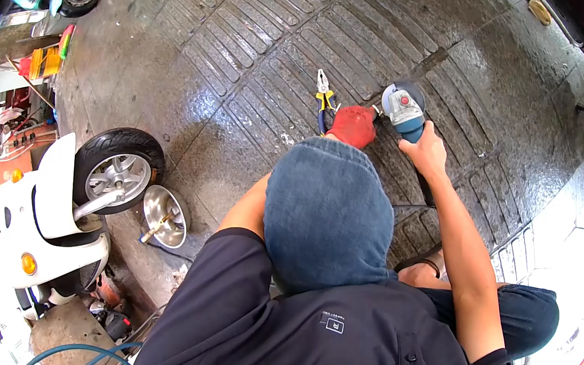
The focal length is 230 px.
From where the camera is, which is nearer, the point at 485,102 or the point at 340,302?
the point at 340,302

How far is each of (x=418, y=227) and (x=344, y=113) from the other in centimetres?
38.2

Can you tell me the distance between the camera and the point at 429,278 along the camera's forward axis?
0.476 m

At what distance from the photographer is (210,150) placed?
71.7 cm

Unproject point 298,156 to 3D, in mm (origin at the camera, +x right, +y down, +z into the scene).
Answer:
(6, -24, 215)

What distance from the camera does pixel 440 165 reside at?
0.378 m

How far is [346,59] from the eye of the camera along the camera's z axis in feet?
1.714

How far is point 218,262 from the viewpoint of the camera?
225 millimetres

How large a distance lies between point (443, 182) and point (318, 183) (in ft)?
0.987

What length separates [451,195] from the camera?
1.106 ft

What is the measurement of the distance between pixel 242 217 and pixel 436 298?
15.32 inches

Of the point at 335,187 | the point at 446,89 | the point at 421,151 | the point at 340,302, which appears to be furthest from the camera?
the point at 446,89

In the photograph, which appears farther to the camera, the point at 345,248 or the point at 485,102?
the point at 485,102

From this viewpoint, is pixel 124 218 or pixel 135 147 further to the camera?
pixel 124 218

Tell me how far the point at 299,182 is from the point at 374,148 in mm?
426

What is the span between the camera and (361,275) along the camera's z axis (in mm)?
261

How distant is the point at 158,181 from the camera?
77.9 cm

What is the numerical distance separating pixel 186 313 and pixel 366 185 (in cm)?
19.6

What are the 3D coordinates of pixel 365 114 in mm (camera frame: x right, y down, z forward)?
(149, -142, 439)

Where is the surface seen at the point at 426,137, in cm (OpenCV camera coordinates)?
(26.9, -9.6, 39.9)

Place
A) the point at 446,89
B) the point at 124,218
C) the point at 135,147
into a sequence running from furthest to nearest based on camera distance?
1. the point at 124,218
2. the point at 135,147
3. the point at 446,89

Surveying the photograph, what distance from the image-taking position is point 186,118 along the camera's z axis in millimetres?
715

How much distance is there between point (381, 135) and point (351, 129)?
17.1 centimetres
